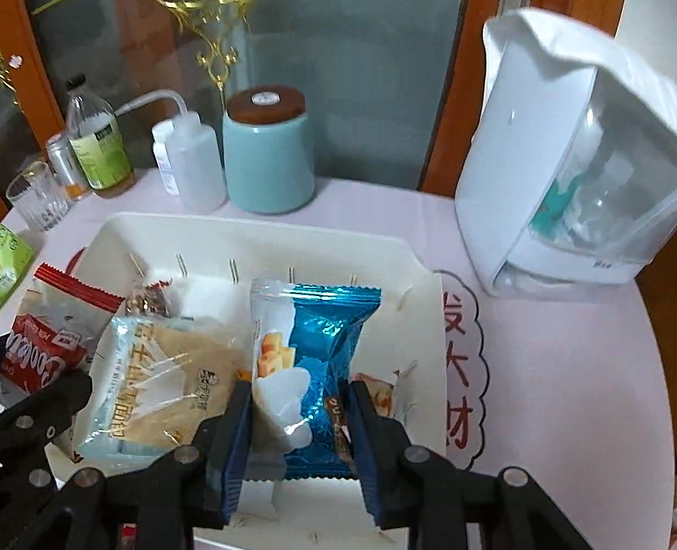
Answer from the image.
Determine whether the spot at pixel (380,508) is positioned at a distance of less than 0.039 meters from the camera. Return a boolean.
false
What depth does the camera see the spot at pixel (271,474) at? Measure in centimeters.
The camera is 10.0 centimeters from the spot at pixel (271,474).
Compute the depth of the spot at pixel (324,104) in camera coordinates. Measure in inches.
Roughly 16.5 inches.
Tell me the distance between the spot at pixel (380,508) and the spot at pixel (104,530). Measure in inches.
About 2.6 inches, straight-line.
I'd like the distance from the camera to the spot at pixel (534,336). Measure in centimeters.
About 34.1 centimeters.
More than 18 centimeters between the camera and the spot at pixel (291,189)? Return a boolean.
true
